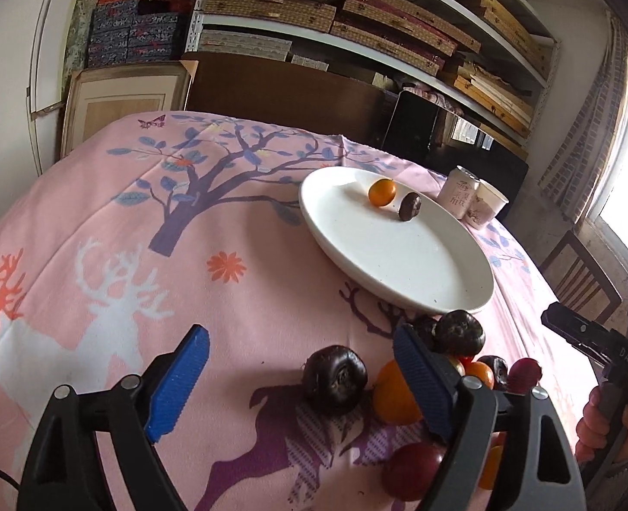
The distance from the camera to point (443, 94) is 108.6 cm.
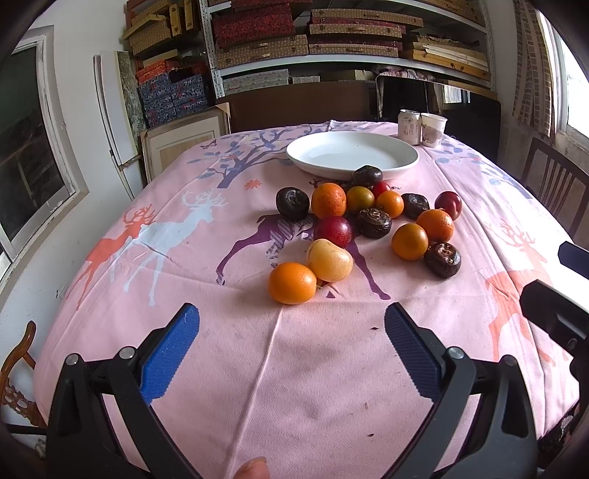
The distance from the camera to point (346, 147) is 47.1 cm.
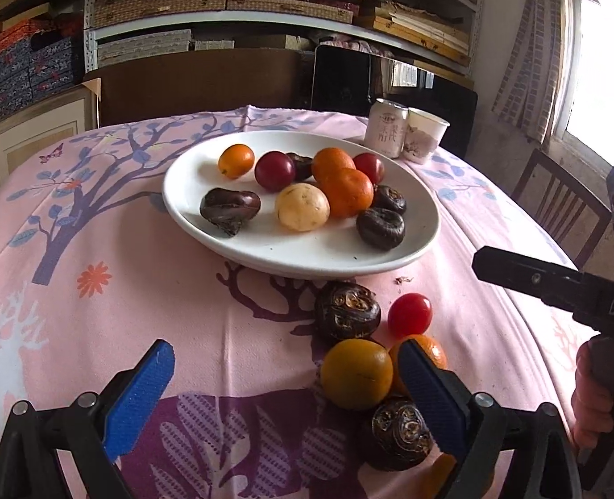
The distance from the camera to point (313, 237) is 21.9 cm.
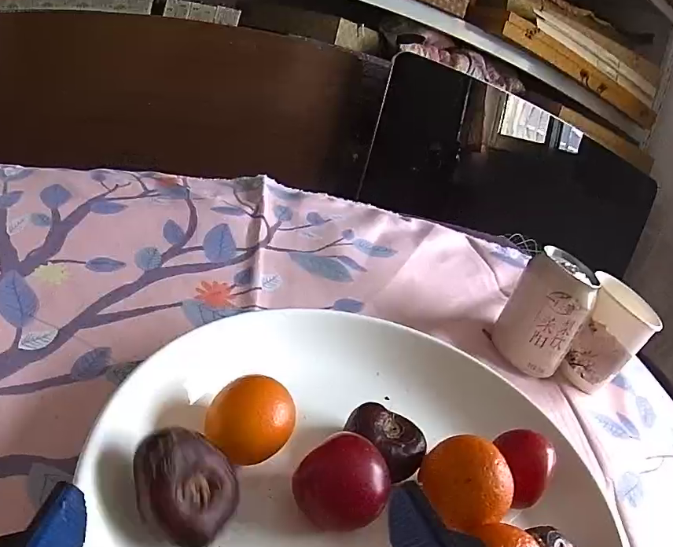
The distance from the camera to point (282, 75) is 96.1 cm.
